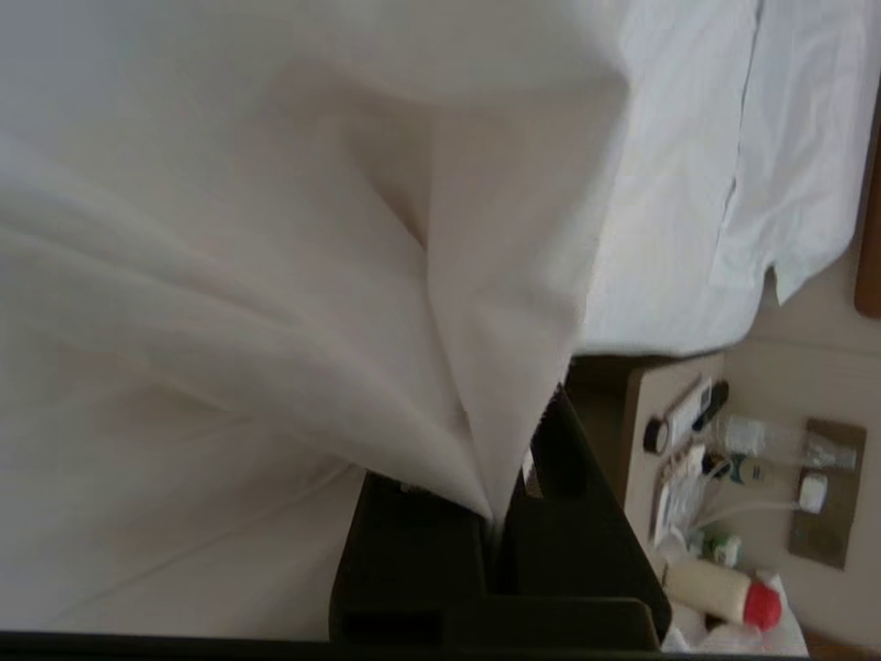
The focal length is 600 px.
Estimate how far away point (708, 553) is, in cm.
111.8
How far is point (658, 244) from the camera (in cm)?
63.8
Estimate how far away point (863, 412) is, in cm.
101.4
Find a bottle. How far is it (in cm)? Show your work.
Location: (706, 586)
Endpoints: (715, 615), (731, 570)
Span in pixels = √((731 − 715)² + (615 − 570)²) = 48 px
True span ≈ 7.8 cm
Depth = focal length × true span / span in pixels = 600 × 7.8 / 48 = 97.5 cm
